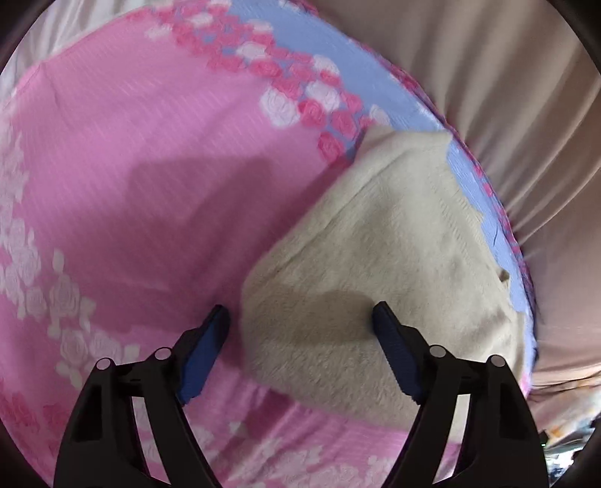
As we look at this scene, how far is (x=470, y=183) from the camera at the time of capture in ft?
1.025

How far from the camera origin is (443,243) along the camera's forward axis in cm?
17.3

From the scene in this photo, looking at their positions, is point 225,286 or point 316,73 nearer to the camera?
point 225,286

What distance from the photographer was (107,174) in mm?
103

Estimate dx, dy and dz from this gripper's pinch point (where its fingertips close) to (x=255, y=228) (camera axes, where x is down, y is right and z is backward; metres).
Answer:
(-0.046, -0.027, -0.008)

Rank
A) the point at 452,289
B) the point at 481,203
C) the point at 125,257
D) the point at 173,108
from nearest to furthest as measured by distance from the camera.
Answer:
the point at 125,257 → the point at 173,108 → the point at 452,289 → the point at 481,203

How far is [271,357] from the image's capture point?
11.7 centimetres

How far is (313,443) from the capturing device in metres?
0.119

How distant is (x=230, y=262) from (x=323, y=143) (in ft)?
0.405

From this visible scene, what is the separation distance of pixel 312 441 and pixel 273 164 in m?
0.199

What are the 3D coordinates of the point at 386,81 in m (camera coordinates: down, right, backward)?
(-0.251, 0.131, -0.264)

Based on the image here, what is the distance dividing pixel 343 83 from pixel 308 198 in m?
0.172

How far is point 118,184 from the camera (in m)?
0.106

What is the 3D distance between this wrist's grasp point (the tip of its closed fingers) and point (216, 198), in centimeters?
8.2

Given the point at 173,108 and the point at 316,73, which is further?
the point at 316,73

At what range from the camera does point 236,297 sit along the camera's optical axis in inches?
4.92

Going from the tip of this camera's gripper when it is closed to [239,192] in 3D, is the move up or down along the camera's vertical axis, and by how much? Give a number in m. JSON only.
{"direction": "up", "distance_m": 0.070}

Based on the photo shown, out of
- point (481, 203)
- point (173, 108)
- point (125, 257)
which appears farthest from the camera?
point (481, 203)

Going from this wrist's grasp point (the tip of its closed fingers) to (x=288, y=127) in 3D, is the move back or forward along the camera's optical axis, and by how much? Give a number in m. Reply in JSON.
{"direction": "forward", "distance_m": 0.036}

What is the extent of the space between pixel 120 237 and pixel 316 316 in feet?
0.396

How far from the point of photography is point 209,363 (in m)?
0.085

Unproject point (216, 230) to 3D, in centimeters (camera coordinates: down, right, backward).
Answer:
(-1.0, -4.8, -12.8)

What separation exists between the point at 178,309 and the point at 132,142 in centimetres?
11.4

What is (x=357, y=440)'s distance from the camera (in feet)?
0.435

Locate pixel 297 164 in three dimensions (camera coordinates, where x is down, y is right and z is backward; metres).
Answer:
(-0.061, -0.002, -0.162)

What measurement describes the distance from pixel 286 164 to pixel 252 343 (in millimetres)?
120

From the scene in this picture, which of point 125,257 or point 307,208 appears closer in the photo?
point 125,257
